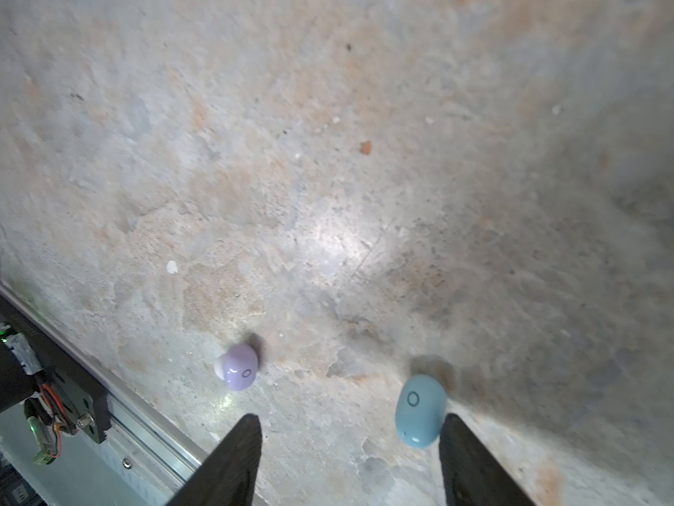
If this photo were rotated 180 degrees, which side of the lilac earbud at pixel (235, 367) would the light blue earbud at pixel (422, 400) be on: right or left?
1) right
2) left
2)
To switch this shot from landscape to portrait, suppose you rotate it a quarter turn to the right, clockwise. Would the light blue earbud at pixel (422, 400) then sit below or above the lilac earbud at pixel (235, 367)?
1) above
2) below
2)
